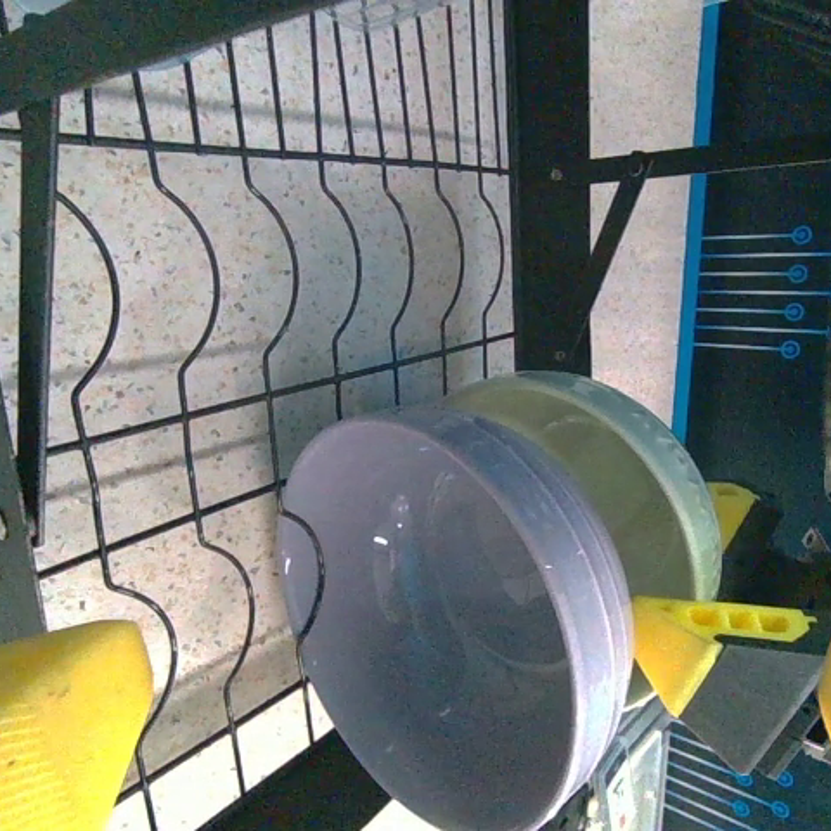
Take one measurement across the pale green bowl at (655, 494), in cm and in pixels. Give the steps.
Physical span ≈ 11.1 cm
Edge pixels: (517, 376), (717, 580)
Span in pixels = √((717 − 517)² + (580 − 376)²) = 286 px
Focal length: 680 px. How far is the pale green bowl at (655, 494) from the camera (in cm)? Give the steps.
Depth = focal length × physical span / span in pixels = 680 × 11.1 / 286 = 26.4 cm
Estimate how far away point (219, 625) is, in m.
0.282
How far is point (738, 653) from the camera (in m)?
0.226
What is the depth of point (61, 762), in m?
0.076
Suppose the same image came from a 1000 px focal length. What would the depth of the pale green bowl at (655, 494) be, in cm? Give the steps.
Depth = focal length × physical span / span in pixels = 1000 × 11.1 / 286 = 38.8 cm
